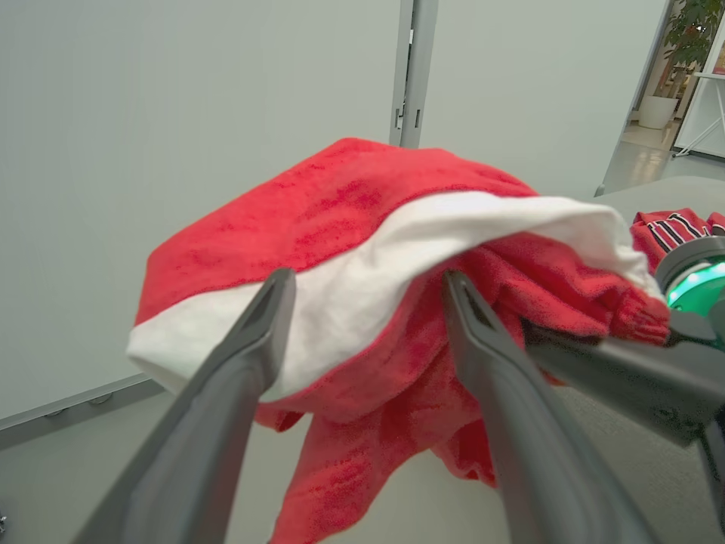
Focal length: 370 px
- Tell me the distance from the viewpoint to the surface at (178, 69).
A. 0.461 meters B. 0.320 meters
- A. 0.461 meters
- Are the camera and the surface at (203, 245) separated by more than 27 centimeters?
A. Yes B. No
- B. No
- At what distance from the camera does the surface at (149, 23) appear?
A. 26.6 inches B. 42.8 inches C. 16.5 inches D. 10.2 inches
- C. 16.5 inches
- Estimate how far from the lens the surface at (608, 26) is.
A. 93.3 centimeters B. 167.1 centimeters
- A. 93.3 centimeters
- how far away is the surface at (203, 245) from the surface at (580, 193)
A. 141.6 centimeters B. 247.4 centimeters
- A. 141.6 centimeters
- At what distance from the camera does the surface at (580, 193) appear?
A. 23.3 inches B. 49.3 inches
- B. 49.3 inches
